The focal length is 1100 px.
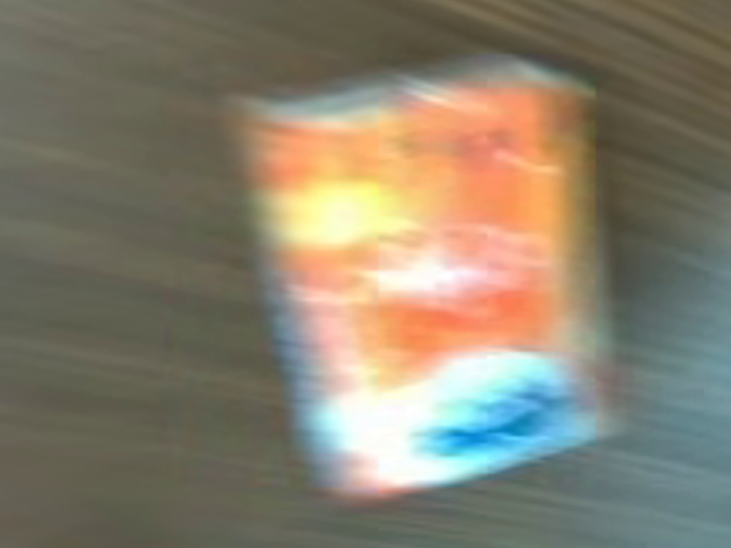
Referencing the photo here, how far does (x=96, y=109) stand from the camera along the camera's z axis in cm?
20.4

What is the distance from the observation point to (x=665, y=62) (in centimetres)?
22.5

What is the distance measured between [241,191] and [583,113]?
0.070 meters

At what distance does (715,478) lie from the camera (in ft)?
0.846

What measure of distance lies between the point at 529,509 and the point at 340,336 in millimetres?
76

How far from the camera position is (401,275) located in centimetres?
19.7

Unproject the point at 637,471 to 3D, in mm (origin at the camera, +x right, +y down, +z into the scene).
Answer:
(64, 47, 252)

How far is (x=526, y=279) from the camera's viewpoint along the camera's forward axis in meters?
0.202

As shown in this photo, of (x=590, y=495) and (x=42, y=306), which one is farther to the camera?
(x=590, y=495)

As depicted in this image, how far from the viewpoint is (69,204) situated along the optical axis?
0.680 feet

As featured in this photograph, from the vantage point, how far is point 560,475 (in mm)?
247

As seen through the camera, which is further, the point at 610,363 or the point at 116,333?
the point at 610,363

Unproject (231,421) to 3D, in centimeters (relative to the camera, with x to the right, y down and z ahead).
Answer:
(-2.5, 2.9, 22.6)

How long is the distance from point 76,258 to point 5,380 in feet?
0.083

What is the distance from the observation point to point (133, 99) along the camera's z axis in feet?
0.672

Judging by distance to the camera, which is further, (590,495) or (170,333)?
(590,495)

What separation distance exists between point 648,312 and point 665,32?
63 millimetres
